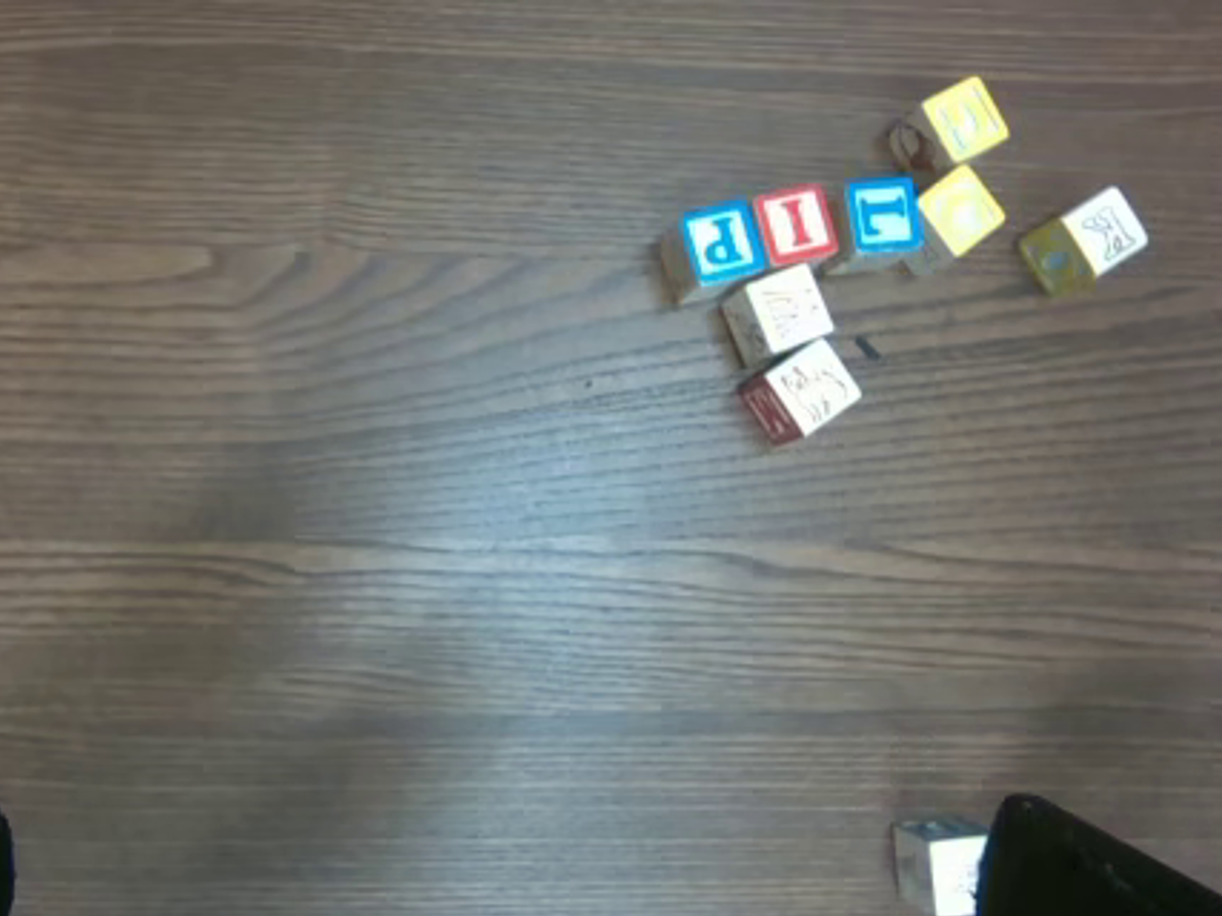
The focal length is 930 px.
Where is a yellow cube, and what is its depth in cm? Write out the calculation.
Pixel: (951, 130)
Endpoints: (927, 99), (962, 161)
Span in the image = √((962 - 927)² + (161 - 99)²) = 71 px
True span ≈ 3.0 cm
Distance = focal length × true span / span in the image = 930 × 3.0 / 71 = 39.3 cm
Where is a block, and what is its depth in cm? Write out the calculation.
Pixel: (805, 387)
Endpoints: (758, 421), (842, 365)
Span in the image = √((842 - 758)² + (421 - 365)²) = 101 px
True span ≈ 3.9 cm
Distance = focal length × true span / span in the image = 930 × 3.9 / 101 = 35.9 cm
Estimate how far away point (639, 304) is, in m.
0.40
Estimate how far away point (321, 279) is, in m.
0.39
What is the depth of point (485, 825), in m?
0.38
